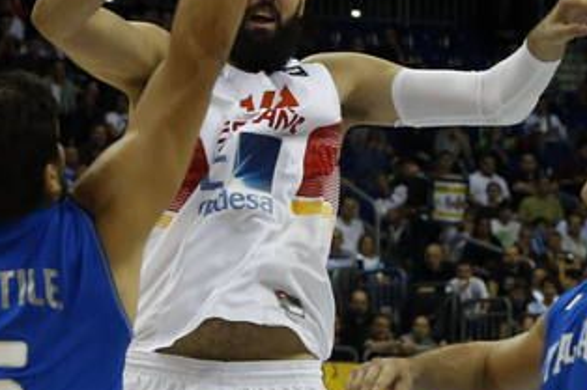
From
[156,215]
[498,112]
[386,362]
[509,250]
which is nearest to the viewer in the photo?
[156,215]

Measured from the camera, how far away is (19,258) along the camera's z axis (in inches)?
163

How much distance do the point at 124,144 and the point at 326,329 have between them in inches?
83.0

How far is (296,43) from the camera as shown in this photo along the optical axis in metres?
6.59

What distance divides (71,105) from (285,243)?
17588mm

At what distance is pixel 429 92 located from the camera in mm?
6533

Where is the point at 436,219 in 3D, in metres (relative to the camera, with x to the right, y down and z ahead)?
(1.57, 0.27, 22.92)

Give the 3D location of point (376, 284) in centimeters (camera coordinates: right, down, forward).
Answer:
(83, 89, 2071)

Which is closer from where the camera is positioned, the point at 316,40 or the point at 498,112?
the point at 498,112

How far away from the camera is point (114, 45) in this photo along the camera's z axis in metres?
6.07

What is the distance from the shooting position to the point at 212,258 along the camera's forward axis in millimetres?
6094

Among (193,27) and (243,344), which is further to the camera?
(243,344)

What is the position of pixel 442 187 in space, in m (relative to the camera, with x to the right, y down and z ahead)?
(1.65, -0.08, 23.14)

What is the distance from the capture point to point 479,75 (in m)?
6.46

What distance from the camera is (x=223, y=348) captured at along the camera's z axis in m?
6.08

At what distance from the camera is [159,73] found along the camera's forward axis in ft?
14.0

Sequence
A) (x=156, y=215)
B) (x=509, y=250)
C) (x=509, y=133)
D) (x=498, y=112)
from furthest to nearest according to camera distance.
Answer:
(x=509, y=133) > (x=509, y=250) > (x=498, y=112) > (x=156, y=215)

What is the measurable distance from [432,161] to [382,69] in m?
18.1

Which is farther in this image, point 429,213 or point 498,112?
point 429,213

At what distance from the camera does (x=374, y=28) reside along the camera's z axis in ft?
95.8

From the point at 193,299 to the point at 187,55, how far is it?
6.26 ft

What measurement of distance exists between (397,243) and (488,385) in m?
16.8

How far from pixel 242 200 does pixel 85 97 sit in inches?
703
